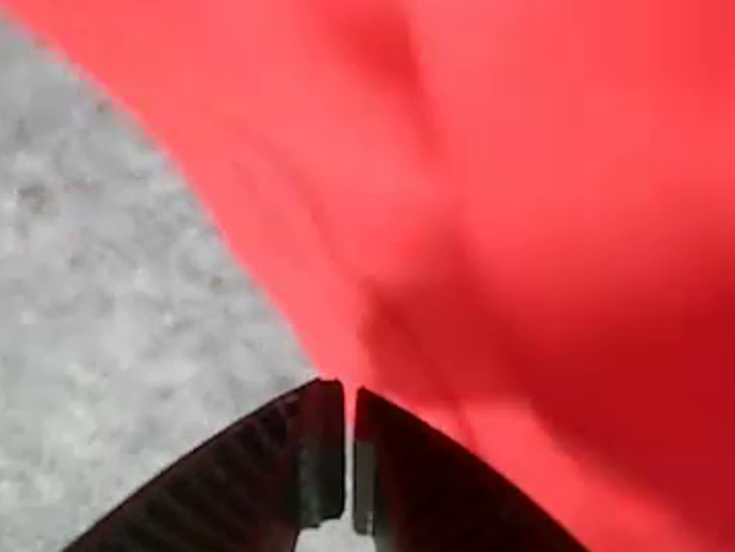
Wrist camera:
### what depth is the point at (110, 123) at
About 11.4cm.

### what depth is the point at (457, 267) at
About 12.0cm.

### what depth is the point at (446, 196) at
About 11.2cm.

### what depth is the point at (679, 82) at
About 9.7cm.

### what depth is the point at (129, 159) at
About 11.8cm.

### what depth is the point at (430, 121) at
About 10.6cm.

